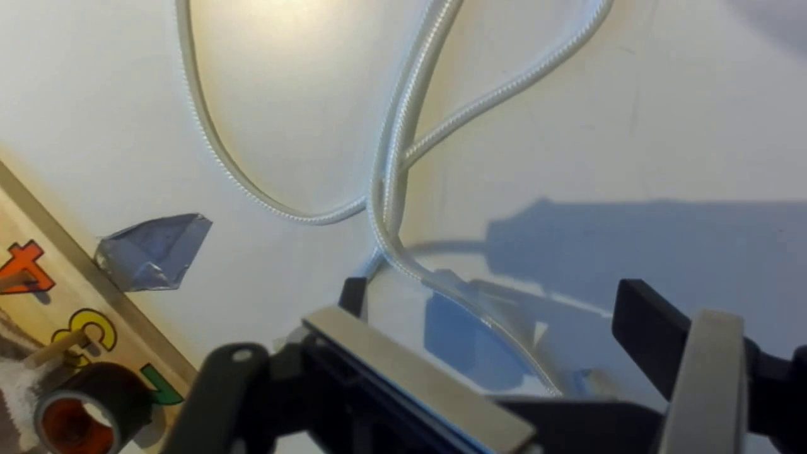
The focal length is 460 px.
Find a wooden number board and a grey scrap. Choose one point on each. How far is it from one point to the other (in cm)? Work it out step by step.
Wooden number board: pixel (57, 246), depth ~ 23.8 cm
Grey scrap: pixel (157, 253), depth ~ 24.6 cm
Gap in the image plane ~ 4.7 cm
Depth gap = 24.6 - 23.8 = 0.8 cm
Straight-line distance = sqrt(gap in the image plane**2 + depth gap**2) = sqrt(4.7**2 + 0.8**2) = 4.8 cm
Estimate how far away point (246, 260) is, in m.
0.24
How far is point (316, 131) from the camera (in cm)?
22.2
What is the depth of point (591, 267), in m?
0.23
